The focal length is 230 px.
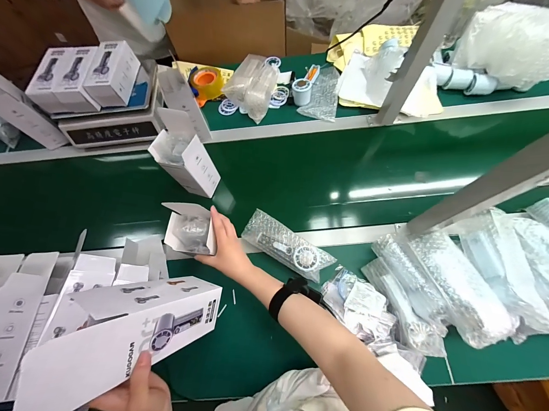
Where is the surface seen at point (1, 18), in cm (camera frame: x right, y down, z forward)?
(-124.9, -85.5, 107.0)

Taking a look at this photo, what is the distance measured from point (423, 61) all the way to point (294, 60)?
44.5 centimetres

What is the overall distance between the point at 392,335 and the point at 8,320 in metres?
0.71

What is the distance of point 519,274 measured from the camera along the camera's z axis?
0.42m

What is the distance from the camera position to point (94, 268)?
45.0cm

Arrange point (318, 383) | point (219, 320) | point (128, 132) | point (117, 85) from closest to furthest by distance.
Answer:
point (318, 383) < point (219, 320) < point (117, 85) < point (128, 132)

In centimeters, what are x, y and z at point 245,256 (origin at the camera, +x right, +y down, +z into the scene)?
(-5.7, 10.0, 45.4)

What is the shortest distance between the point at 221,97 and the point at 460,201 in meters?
0.71

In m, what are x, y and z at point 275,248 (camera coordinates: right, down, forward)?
(0.002, 0.099, 0.539)

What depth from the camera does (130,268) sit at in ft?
1.57

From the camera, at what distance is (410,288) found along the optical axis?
0.47 m

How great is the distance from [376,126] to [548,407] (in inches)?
44.06

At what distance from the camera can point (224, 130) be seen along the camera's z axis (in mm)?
728

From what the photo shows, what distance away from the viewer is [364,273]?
0.55 m

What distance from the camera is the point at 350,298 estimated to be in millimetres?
504

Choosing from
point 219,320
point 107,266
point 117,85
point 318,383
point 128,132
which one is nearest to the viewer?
point 318,383

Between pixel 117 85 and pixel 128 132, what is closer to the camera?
pixel 117 85

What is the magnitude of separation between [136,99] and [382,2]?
4.727 feet

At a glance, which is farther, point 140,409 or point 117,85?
point 117,85

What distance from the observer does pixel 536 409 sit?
0.84m

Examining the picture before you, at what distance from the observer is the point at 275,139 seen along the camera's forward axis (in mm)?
772

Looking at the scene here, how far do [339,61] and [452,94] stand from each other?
1.192 ft

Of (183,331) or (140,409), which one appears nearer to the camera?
(140,409)
